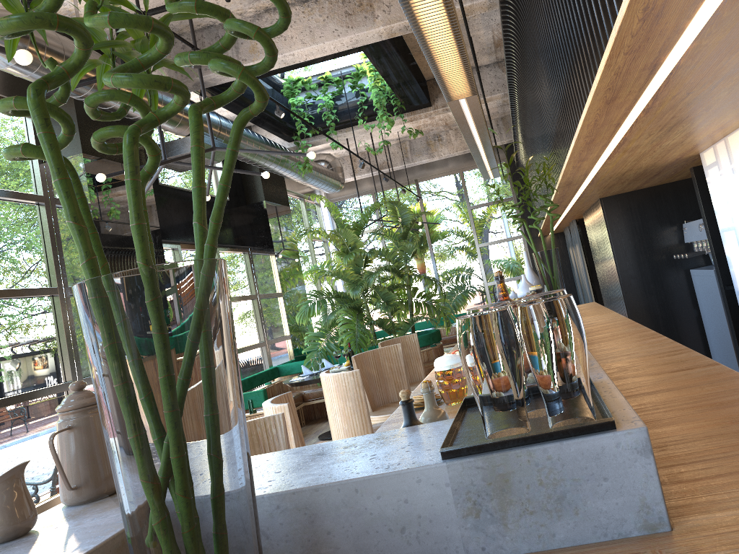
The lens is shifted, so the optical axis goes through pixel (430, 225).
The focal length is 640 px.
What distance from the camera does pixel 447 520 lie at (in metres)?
0.98

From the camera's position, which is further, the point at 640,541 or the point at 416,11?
the point at 416,11

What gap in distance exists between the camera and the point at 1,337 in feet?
16.1

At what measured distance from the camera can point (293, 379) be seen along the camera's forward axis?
24.9 ft

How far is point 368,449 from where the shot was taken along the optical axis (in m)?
1.18

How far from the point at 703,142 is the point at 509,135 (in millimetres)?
8384

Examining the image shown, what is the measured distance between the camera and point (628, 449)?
0.95 meters

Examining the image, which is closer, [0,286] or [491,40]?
[0,286]

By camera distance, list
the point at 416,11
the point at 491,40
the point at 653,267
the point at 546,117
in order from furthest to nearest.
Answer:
the point at 491,40 → the point at 653,267 → the point at 546,117 → the point at 416,11

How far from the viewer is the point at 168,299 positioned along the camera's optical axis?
82cm

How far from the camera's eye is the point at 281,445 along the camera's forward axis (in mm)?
2456

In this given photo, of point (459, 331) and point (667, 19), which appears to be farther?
point (667, 19)

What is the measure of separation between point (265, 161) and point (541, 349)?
7731 millimetres

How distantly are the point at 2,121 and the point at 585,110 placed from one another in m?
5.11

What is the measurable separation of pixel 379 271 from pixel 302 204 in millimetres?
3941

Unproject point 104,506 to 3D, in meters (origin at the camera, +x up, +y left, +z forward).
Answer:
(-0.52, 0.60, 1.19)

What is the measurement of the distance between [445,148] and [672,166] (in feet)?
25.1

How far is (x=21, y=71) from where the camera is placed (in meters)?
4.40

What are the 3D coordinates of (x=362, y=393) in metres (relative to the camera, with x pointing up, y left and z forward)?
(-0.92, 0.37, 3.51)

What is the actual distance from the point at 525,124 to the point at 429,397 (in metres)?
6.99

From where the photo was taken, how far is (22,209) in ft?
17.7

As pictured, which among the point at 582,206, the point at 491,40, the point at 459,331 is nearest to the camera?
the point at 459,331

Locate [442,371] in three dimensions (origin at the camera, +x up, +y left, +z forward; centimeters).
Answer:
(-51, -4, 225)
